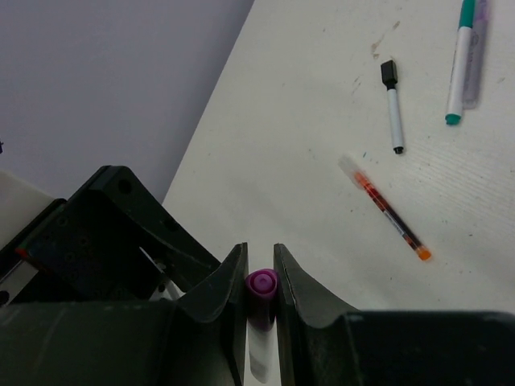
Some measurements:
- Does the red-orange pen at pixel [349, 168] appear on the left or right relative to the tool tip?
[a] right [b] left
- a
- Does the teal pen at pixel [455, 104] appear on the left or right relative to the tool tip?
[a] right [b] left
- a
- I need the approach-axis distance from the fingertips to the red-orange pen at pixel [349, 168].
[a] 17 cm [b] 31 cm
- a
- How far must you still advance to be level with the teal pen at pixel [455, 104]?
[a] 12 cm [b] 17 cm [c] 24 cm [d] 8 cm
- b
